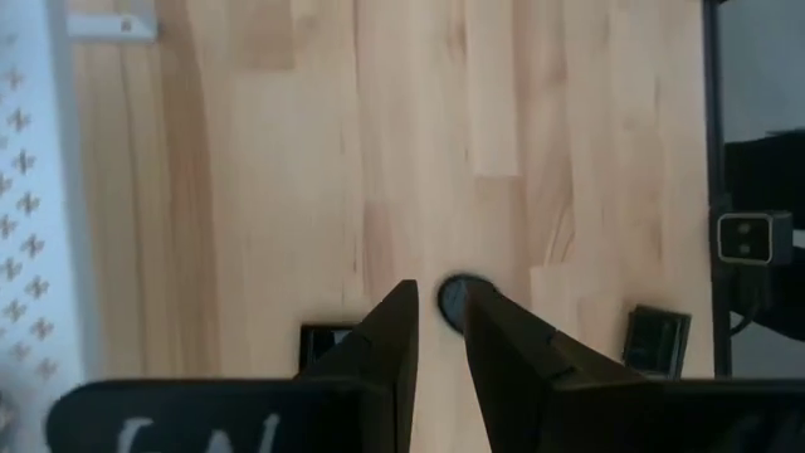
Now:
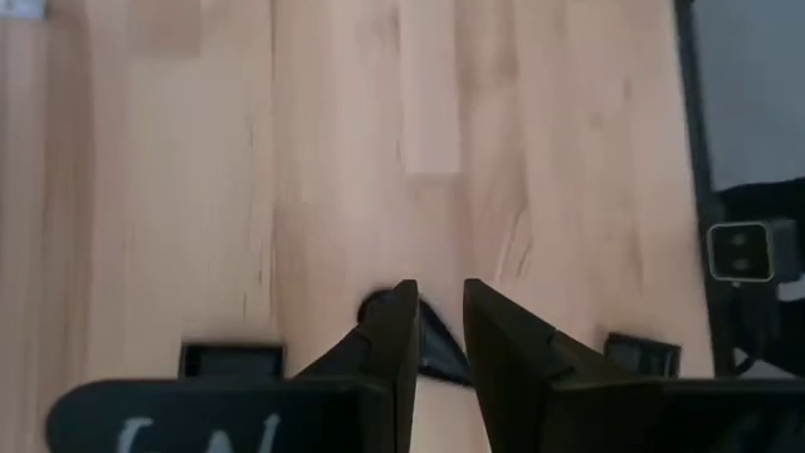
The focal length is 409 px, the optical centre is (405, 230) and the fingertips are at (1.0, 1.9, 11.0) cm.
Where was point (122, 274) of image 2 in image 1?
[241, 268]
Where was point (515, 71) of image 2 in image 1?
[564, 78]
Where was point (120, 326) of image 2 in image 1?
[243, 312]
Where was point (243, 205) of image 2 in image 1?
[338, 205]
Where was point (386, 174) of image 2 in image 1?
[456, 174]
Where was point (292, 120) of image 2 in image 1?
[376, 127]
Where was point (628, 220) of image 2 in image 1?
[652, 211]
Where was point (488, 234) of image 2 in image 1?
[539, 226]
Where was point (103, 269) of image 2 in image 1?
[225, 264]
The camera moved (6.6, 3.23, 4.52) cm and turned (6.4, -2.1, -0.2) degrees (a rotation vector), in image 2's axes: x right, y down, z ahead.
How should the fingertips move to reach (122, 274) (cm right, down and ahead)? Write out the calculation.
In image 1: (241, 268)
Lens distortion: small
Corrected for the turn = (241, 268) rotated by (-6.4, 2.1, 0.2) degrees = (255, 313)
Parallax in x = 255 - 122 = 133 px
Pixels from centre = 255 - 405 = -150 px
Depth = (focal length * move right - pixels from centre * move ahead) / parallax = (409 * 6.6 - (-150) * 4.52) / 133 = (2699.4 - (-678)) / 133 = 3377.4 / 133 = 25.4 cm
Right of the camera ≈ -17.8 cm
Down from the camera ≈ 2.8 cm
Offset = (right, down, depth) - fingertips = (-17.8, 2.8, 25.4) - (1.0, 1.9, 11.0) = (-18.8, 0.9, 14.4) cm
Between the fingers? no
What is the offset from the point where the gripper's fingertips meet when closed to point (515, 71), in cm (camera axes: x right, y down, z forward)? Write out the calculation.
In image 1: (564, 78)
Lens distortion: small
Corrected for the turn = (564, 78) rotated by (-6.4, 2.1, 0.2) degrees = (576, 127)
Parallax in x = 576 - 515 = 61 px
Pixels from centre = 576 - 405 = 171 px
Depth = (focal length * move right - pixels from centre * move ahead) / parallax = (409 * 6.6 - 171 * 4.52) / 61 = (2699.4 - 772.92) / 61 = 1926.48 / 61 = 31.6 cm
Right of the camera = (x - centre x) * depth / focal length = (515 - 405) * 31.6 / 409 = 8.5 cm
Down from the camera = (y - centre y) * depth / focal length = (71 - 230) * 31.6 / 409 = -12.3 cm
Offset = (right, down, depth) - fingertips = (8.5, -12.3, 31.6) - (1.0, 1.9, 11.0) = (7.5, -14.2, 20.6) cm
Between the fingers? no
